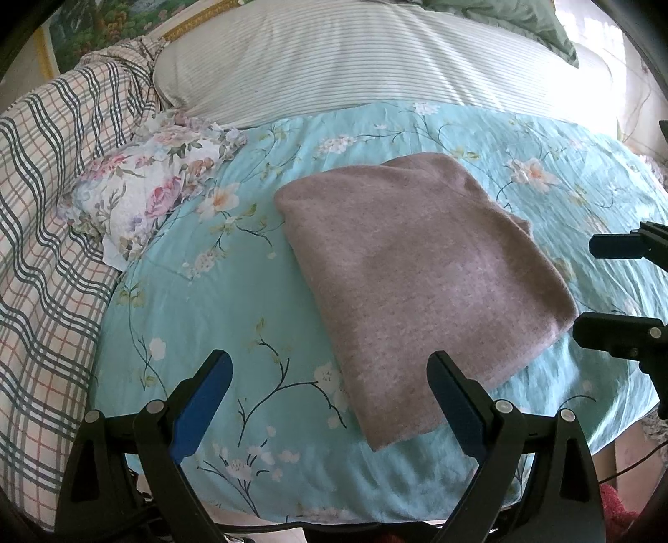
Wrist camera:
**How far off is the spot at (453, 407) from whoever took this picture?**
That's 8.3 cm.

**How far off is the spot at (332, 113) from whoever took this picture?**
That's 50.2 cm.

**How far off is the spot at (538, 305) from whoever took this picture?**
That's 17.2 cm.

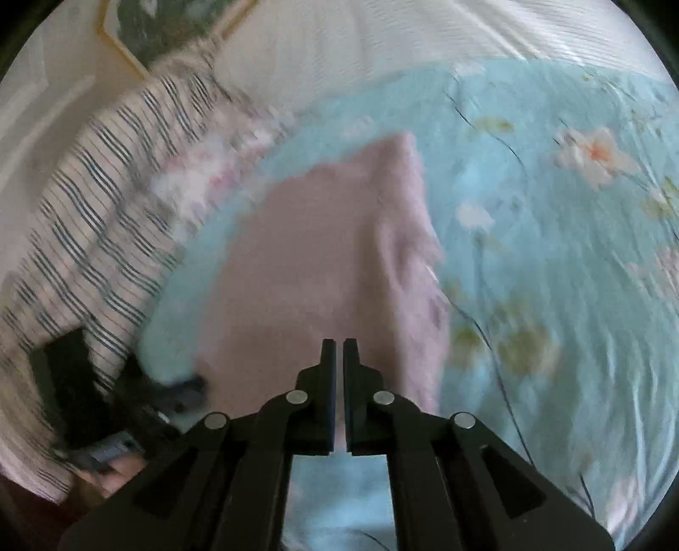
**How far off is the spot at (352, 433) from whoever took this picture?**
That's 6.9 cm.

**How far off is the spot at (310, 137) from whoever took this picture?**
That's 46.2 cm.

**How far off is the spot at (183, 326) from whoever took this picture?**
That's 34.2 cm.

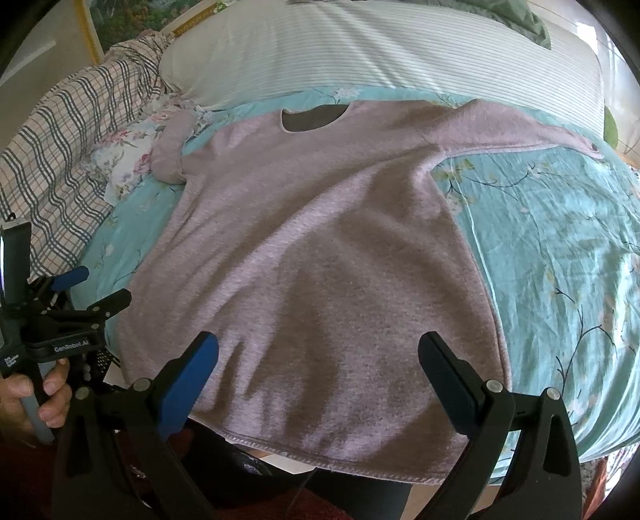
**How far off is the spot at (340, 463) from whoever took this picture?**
That's 11.8 cm.

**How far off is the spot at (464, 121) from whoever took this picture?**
That's 26.9 cm.

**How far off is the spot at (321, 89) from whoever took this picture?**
That's 46.3 cm.

